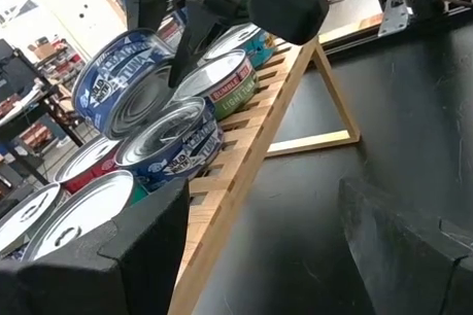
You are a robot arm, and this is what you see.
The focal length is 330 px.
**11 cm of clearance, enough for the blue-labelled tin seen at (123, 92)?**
yes

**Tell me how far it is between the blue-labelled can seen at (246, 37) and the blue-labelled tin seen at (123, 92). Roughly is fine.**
7 in

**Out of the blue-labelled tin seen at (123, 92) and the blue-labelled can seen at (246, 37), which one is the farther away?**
the blue-labelled can

